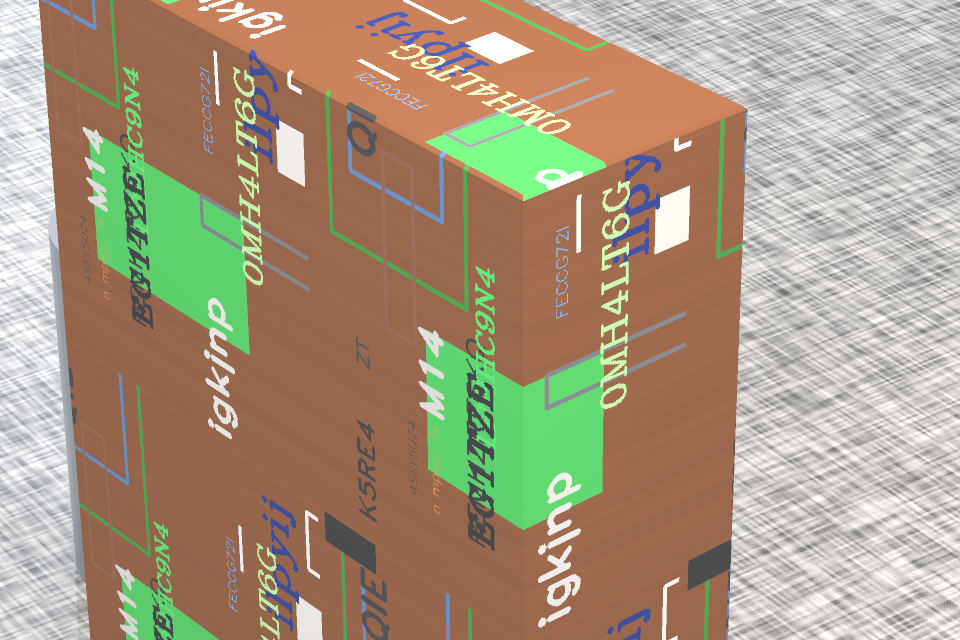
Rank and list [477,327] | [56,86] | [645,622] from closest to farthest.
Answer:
1. [477,327]
2. [645,622]
3. [56,86]

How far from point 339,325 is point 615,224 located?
0.073 metres

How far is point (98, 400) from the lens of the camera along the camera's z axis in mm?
774

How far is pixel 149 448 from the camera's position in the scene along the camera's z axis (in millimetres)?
763

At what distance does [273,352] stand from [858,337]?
34.7 centimetres

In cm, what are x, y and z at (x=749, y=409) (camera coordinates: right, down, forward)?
(7.9, 2.6, 97.9)

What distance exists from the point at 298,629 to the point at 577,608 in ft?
0.285

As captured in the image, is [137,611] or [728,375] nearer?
[728,375]

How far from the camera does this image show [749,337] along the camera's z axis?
1015mm

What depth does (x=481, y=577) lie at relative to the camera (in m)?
0.672

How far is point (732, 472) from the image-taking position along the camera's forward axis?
0.692 m

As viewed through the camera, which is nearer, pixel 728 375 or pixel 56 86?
pixel 728 375

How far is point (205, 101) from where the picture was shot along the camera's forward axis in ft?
2.274

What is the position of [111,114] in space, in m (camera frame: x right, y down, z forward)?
(-0.080, -0.045, 0.725)

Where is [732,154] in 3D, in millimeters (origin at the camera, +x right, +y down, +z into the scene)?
(50, -33, 653)

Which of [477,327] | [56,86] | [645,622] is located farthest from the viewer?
[56,86]

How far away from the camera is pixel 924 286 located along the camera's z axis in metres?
1.042

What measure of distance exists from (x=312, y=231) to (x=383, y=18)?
4.7cm

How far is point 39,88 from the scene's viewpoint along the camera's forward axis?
116.8 cm

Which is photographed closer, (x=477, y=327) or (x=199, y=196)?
(x=477, y=327)

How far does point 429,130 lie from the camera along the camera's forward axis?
64.2 cm

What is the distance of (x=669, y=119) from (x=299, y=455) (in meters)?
0.122
